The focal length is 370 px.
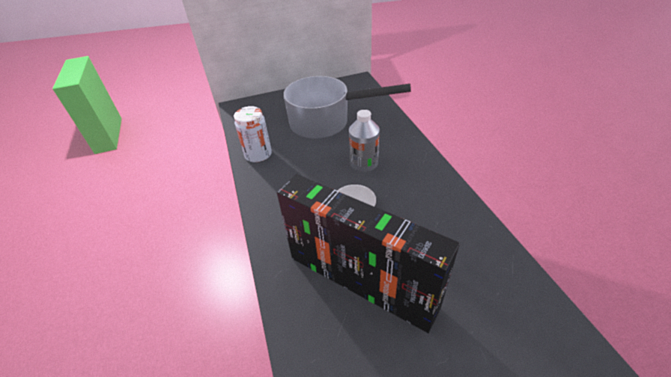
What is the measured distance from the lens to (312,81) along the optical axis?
1.057 metres

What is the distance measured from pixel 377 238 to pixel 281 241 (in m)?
0.293

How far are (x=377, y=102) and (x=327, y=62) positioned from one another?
0.747ft

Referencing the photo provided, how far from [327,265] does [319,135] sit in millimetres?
441

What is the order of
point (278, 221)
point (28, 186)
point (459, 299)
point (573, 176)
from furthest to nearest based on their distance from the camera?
point (28, 186) → point (573, 176) → point (278, 221) → point (459, 299)

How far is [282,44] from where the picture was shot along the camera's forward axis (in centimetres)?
110.4

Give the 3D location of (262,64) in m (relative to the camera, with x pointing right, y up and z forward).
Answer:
(-0.223, 0.378, 1.124)

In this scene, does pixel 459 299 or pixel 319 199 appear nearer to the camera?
pixel 319 199

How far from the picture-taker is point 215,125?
2295 mm

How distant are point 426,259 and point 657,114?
2455 mm

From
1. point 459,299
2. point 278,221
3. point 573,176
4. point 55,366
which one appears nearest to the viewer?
point 459,299

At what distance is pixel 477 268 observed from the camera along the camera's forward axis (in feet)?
2.225

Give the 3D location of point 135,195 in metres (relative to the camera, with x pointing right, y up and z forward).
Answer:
(-1.013, -0.036, 1.871)

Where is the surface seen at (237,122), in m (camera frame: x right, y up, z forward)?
(-0.230, 0.154, 0.860)

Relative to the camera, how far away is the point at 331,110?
946 mm

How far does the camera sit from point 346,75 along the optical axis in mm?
1240

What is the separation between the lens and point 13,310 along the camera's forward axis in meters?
1.437

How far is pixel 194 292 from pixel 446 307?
1130mm

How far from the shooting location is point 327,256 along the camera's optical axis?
0.628 m

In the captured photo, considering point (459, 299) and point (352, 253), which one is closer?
point (352, 253)

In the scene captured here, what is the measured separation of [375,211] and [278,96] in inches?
29.01

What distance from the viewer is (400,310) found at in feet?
1.968
